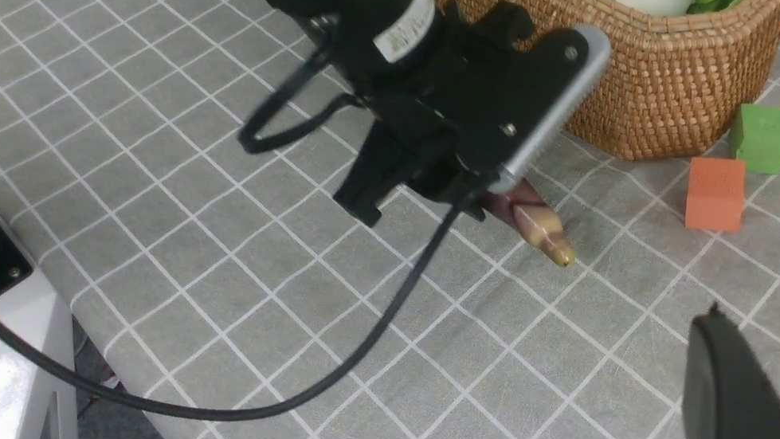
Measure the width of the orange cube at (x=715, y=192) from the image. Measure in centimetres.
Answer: ~4 cm
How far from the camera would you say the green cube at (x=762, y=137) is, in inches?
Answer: ~20 in
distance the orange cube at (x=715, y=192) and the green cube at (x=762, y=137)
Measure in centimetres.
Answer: ~6 cm
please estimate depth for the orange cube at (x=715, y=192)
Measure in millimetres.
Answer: ~481 mm
